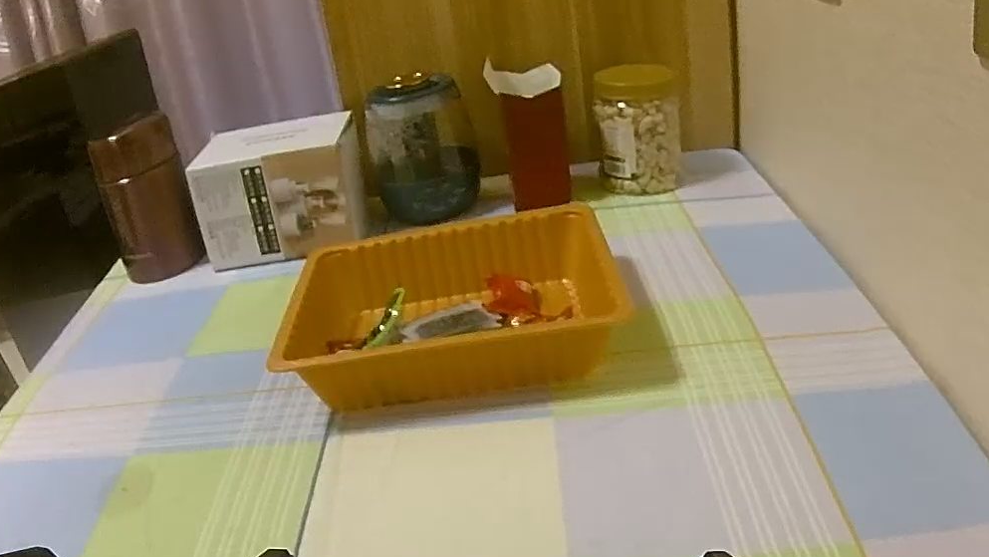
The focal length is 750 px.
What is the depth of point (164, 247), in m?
0.838
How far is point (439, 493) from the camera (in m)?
0.496
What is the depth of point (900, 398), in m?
0.497
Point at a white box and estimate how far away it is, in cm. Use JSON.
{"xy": [279, 190], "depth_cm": 79.1}
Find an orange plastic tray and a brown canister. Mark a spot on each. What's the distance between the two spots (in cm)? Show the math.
Orange plastic tray: at (556, 249), depth: about 69.4 cm
Brown canister: at (140, 177), depth: about 78.6 cm
Gap across the image: about 48.9 cm
Depth gap = 78.6 - 69.4 = 9.2 cm
Straight-line distance = sqrt(gap across the image^2 + depth gap^2) = sqrt(48.9^2 + 9.2^2) = 49.8 cm
